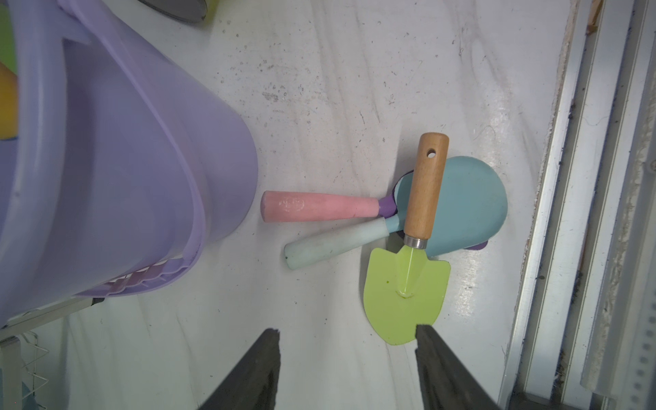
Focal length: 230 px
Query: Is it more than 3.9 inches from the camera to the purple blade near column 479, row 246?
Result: Yep.
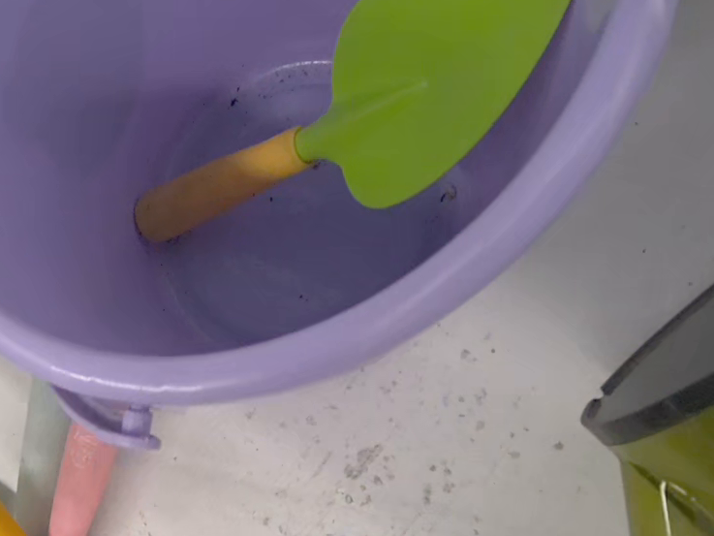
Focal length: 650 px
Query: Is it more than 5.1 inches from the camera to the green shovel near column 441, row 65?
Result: Yep.
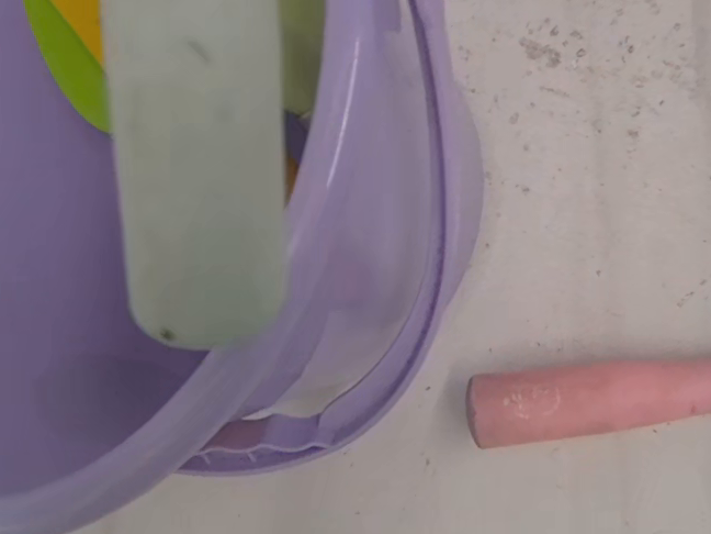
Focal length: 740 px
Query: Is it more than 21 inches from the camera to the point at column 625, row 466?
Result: Nope.
